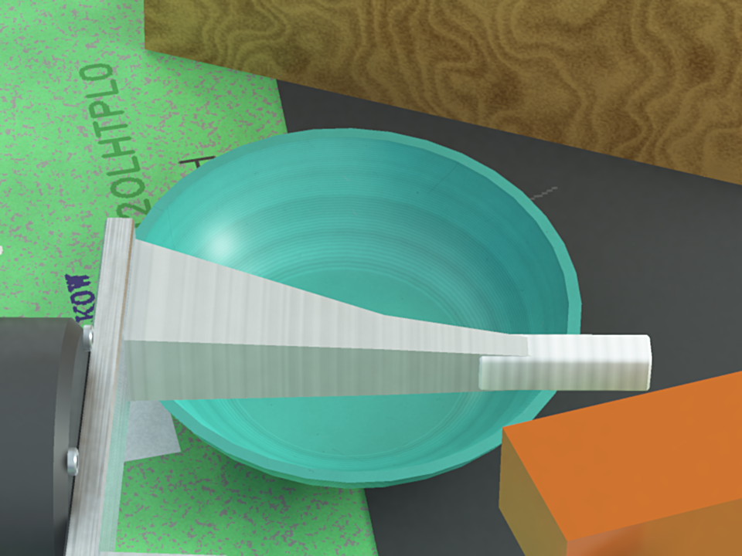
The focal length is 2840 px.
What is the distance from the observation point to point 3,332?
520 millimetres

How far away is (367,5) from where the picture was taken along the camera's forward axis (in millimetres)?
731

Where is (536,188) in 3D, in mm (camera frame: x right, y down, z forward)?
(43, -23, 739)

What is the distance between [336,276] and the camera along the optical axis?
710 millimetres

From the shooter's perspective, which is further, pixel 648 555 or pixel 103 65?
pixel 103 65

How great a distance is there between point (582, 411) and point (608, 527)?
31 millimetres

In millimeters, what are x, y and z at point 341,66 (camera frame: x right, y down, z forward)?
(-8, -56, 750)

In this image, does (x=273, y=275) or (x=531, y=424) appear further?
(x=273, y=275)

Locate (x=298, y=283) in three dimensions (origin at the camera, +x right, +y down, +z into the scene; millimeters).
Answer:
(-18, 1, 708)

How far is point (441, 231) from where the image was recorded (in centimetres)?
70.9

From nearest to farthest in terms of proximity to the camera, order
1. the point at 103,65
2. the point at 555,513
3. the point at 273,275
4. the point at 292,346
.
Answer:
1. the point at 555,513
2. the point at 292,346
3. the point at 273,275
4. the point at 103,65

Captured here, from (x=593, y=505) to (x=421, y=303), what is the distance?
20.1 centimetres

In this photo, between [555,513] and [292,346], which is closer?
[555,513]

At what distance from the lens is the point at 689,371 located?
2.299ft

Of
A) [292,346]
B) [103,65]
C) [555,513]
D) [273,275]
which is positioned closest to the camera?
[555,513]

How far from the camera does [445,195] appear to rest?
70.8 cm

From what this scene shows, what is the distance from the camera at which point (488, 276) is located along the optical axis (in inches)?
27.64

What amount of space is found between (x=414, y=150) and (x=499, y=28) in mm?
42

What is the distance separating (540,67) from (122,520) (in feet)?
0.540

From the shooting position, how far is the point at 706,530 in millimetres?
514

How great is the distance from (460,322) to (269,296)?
5.78 inches

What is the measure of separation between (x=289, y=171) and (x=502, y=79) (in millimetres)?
66

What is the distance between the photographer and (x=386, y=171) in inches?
28.00
